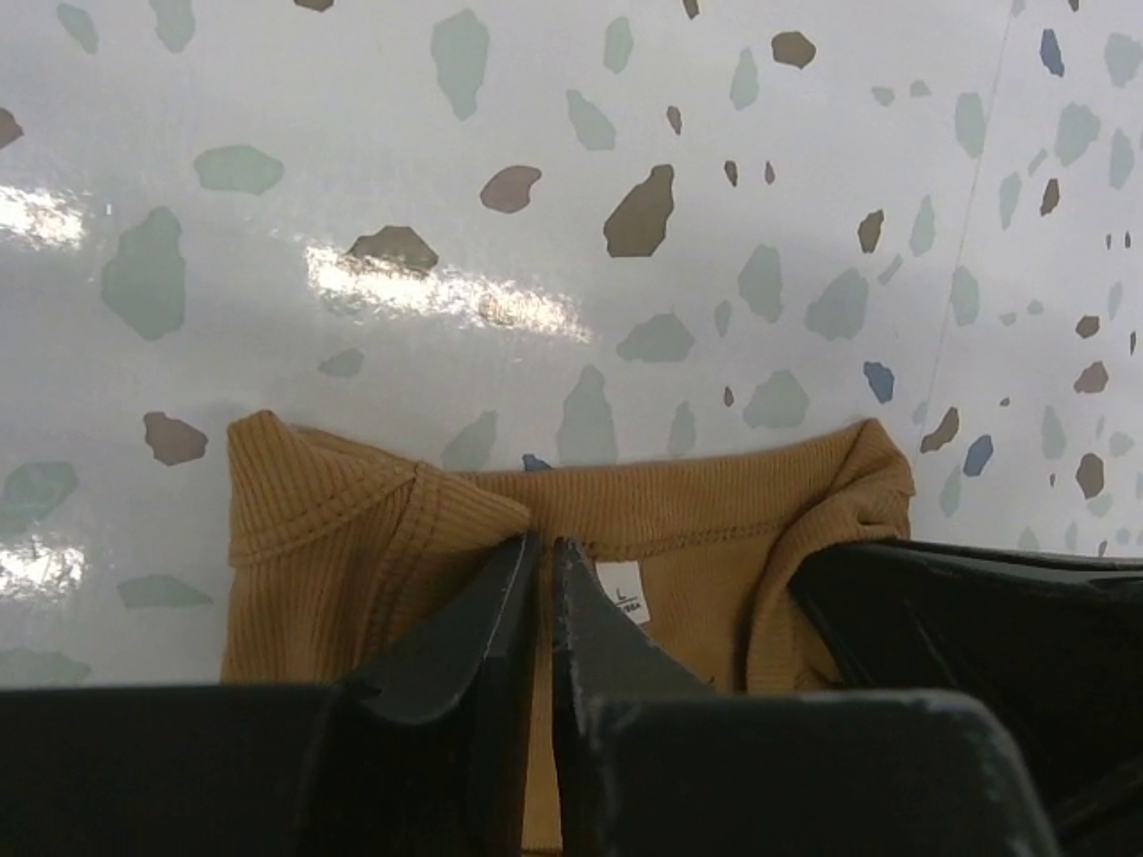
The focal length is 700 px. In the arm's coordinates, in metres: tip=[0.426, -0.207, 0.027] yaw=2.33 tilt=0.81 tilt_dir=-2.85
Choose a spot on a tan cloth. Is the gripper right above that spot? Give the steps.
Tan cloth: pixel (354, 536)
Going straight down, the gripper lands at: (523, 534)
Offset right in the picture: about -0.039 m
Offset up in the picture: about 0.010 m
Picture right, in the arm's axes = (cos(yaw), sin(yaw)) = (cos(2.33), sin(2.33)) = (-0.688, 0.725)
Picture up, in the arm's axes = (-sin(yaw), cos(yaw)) = (-0.725, -0.688)
Move = offset right * picture right + offset up * picture up = -0.039 * (-0.688, 0.725) + 0.010 * (-0.725, -0.688) = (0.020, -0.035) m
Goal = tip + move = (0.426, -0.207) + (0.020, -0.035) = (0.446, -0.242) m
Length of the move = sqrt(0.020^2 + (-0.035)^2) = 0.040 m
Lined up (within 0.02 m)? 0.040 >= 0.02, so no
